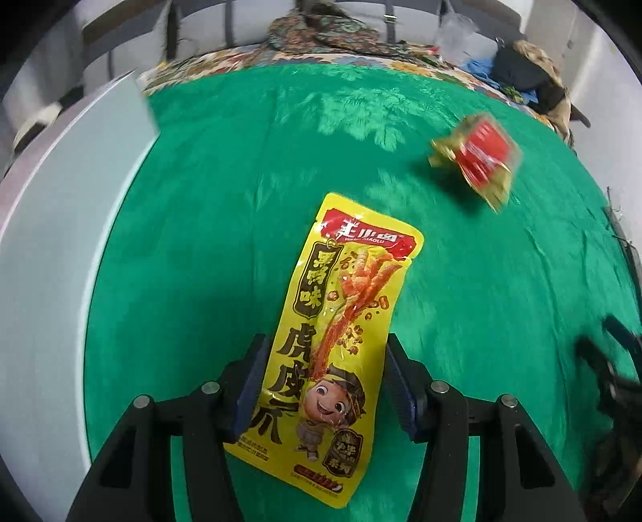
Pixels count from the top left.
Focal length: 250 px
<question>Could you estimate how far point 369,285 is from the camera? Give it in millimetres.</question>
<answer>About 118mm from the camera.</answer>
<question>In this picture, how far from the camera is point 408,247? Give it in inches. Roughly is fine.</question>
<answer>It's roughly 5in from the lens.</answer>
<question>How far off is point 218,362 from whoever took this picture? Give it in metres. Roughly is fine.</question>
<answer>Looks like 0.12m.</answer>
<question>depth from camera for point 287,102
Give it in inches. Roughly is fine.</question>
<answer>10in, roughly.</answer>
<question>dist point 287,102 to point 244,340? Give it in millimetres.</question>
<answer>Approximately 269mm.</answer>
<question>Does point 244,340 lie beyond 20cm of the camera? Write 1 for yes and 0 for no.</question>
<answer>0</answer>
